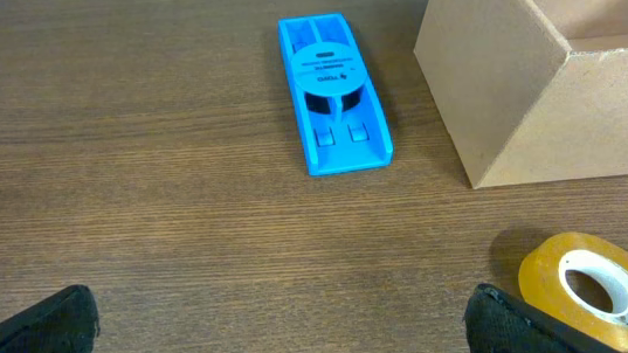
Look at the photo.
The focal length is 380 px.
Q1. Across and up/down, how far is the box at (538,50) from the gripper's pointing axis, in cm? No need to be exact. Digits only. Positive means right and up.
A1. (11, 5)

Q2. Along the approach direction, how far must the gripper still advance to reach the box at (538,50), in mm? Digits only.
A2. 101

